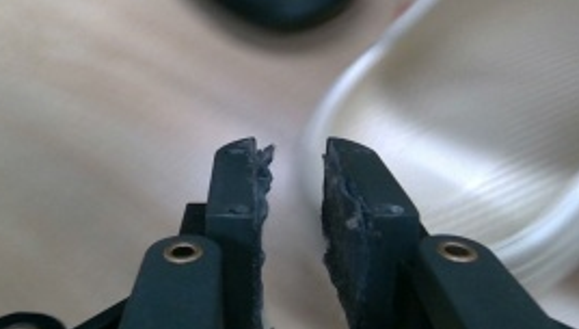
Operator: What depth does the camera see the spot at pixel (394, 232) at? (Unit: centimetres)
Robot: Depth: 7.7 centimetres.
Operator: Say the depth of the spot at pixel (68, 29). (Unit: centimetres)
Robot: I'd estimate 28.0 centimetres.
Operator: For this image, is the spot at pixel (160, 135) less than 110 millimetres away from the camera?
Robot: no
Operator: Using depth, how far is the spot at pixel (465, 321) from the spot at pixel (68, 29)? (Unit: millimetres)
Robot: About 291 millimetres.
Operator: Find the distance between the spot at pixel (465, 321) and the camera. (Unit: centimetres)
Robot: Roughly 5.9 centimetres.
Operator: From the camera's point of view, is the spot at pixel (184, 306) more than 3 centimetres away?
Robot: yes
